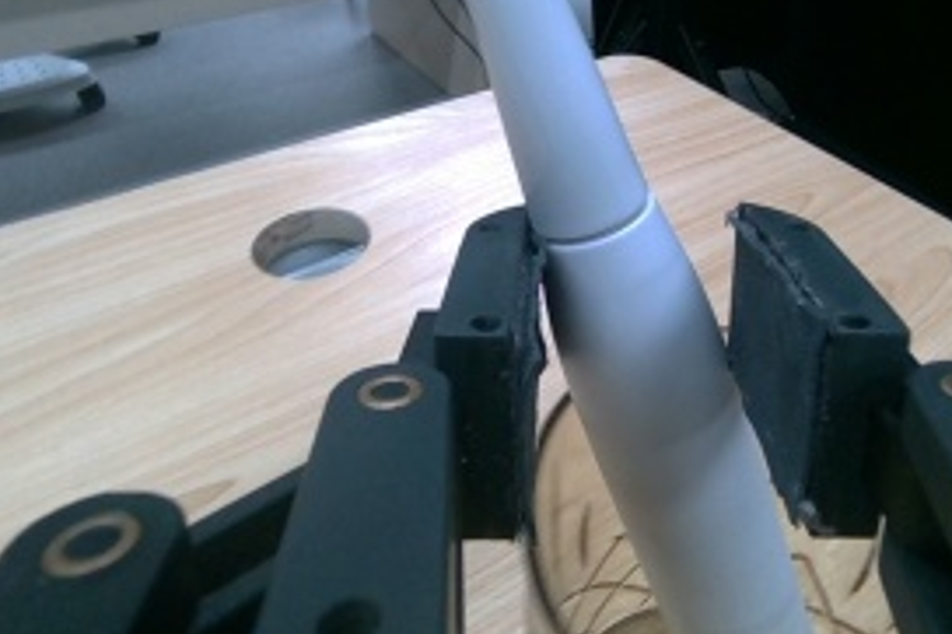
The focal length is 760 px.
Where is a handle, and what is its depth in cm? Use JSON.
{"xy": [607, 264], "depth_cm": 9.6}
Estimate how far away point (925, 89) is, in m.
1.170
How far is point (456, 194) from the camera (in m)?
0.357
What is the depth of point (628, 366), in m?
0.098
